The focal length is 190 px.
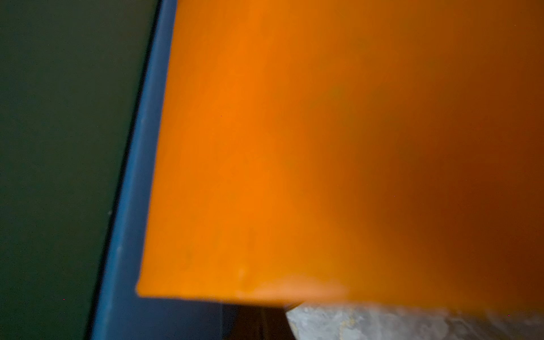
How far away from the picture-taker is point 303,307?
0.14 m

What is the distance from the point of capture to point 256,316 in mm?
63

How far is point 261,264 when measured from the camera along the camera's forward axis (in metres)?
0.04

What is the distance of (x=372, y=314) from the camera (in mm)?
109

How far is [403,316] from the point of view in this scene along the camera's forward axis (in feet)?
0.33
